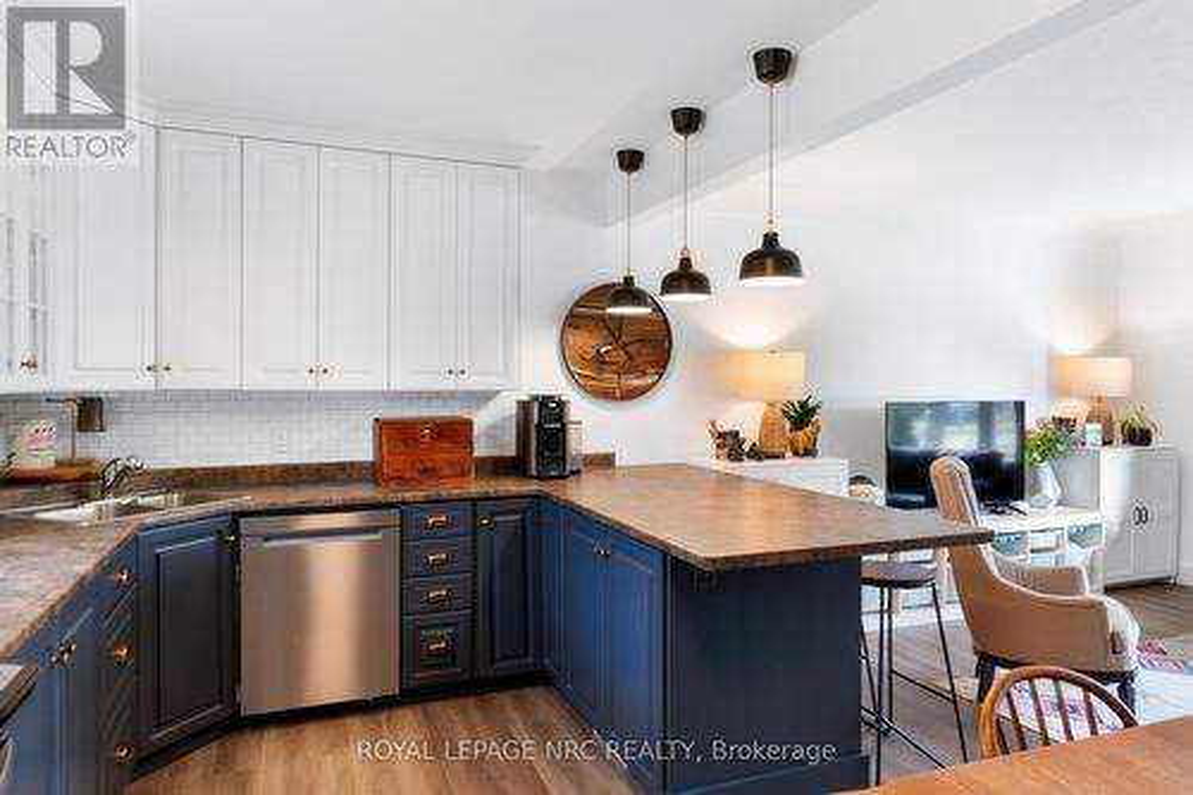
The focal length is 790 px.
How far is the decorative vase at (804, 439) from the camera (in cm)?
476.0
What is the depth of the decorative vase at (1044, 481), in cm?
551.0
